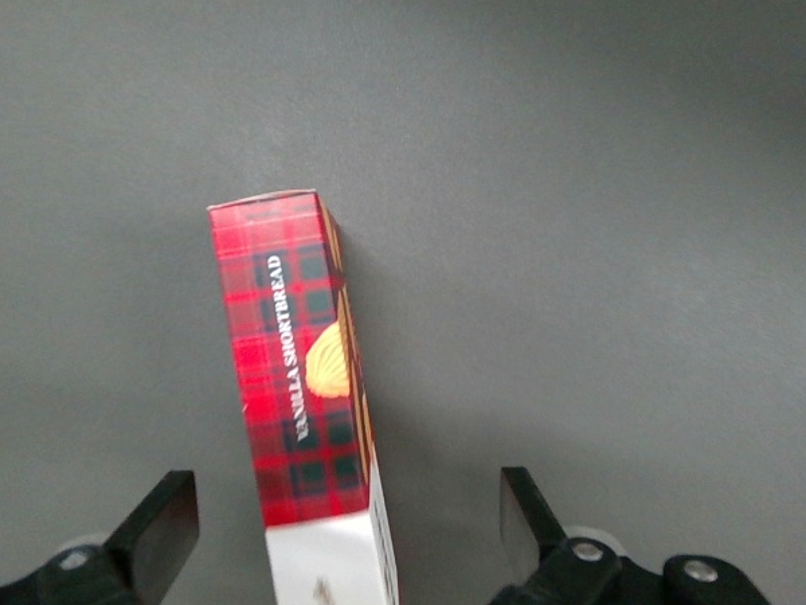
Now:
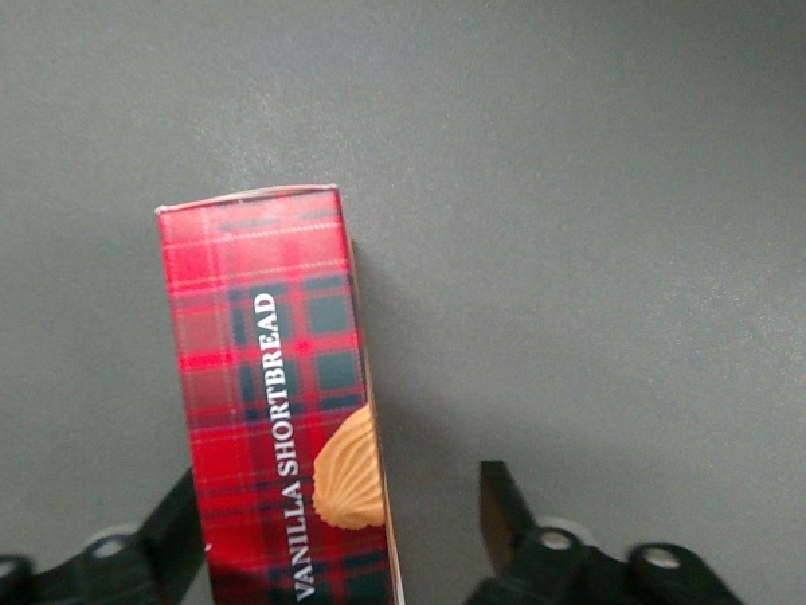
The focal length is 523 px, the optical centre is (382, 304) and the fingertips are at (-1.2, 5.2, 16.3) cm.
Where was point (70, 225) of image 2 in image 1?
[131, 220]
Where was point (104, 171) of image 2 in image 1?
[154, 179]
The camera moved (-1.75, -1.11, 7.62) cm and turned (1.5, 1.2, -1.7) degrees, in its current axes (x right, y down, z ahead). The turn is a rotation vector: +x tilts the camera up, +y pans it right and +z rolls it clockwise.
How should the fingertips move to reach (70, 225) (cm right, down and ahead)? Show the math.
Match in image 1: (131, 220)
Lens distortion: small
With the camera's turn undone = (131, 220) rotated by (-1.5, -1.2, 1.7) degrees = (121, 226)
Shift in x = 121 - 70 = 51 px
Pixels from centre = 121 - 382 = -261 px
Depth = (focal length * move right - pixels from centre * move ahead) / shift = (523 * (-1.75) - (-261) * 7.62) / 51 = (-915.25 - (-1988.82)) / 51 = 1073.57 / 51 = 21.1 cm
Right of the camera ~ -12.7 cm
Down from the camera ~ -3.2 cm
From the fingertips = (right, down, depth) - fingertips = (-12.7, -3.2, 21.1) - (-1.2, 5.2, 16.3) = (-11.5, -8.4, 4.8) cm
Would closing now pinch that exact spot? no
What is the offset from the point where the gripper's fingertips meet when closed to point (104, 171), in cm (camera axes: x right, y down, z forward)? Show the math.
Match in image 1: (154, 179)
Lens distortion: small
With the camera's turn undone = (154, 179) rotated by (-1.5, -1.2, 1.7) degrees = (146, 185)
Shift in x = 146 - 104 = 42 px
Pixels from centre = 146 - 382 = -236 px
Depth = (focal length * move right - pixels from centre * move ahead) / shift = (523 * (-1.75) - (-236) * 7.62) / 42 = (-915.25 - (-1798.32)) / 42 = 883.07 / 42 = 21.0 cm
Right of the camera ~ -11.3 cm
Down from the camera ~ -5.4 cm
From the fingertips = (right, down, depth) - fingertips = (-11.3, -5.4, 21.0) - (-1.2, 5.2, 16.3) = (-10.1, -10.6, 4.7) cm
Would closing now pinch that exact spot? no
